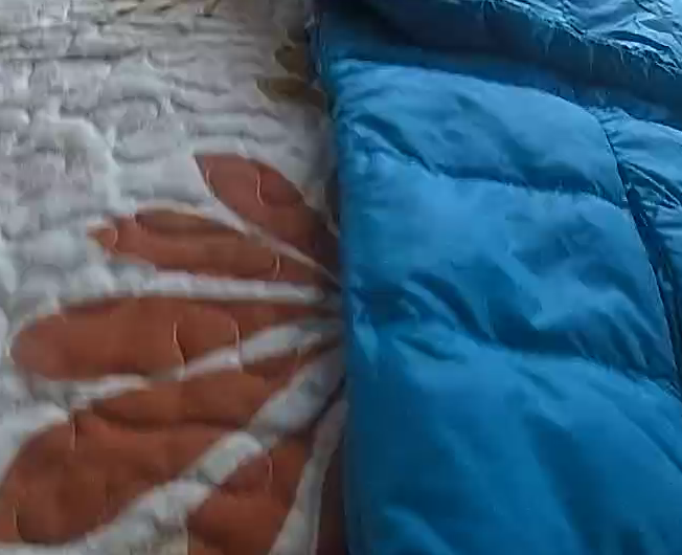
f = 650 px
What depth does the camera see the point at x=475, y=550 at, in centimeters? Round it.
11 cm
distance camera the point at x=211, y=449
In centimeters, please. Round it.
14 cm
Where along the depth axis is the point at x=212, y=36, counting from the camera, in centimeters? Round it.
27 cm
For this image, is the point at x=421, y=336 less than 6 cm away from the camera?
no
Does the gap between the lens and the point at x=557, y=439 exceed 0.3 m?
no
